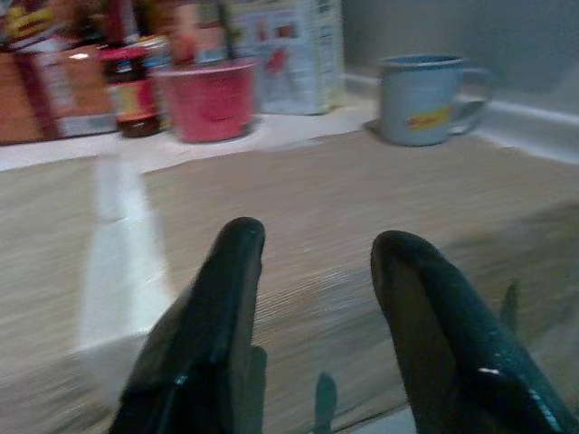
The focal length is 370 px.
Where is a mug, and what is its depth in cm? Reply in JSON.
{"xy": [424, 100], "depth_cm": 35.6}
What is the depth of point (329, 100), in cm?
53.3
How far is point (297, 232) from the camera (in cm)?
24.4
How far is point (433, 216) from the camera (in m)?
0.253
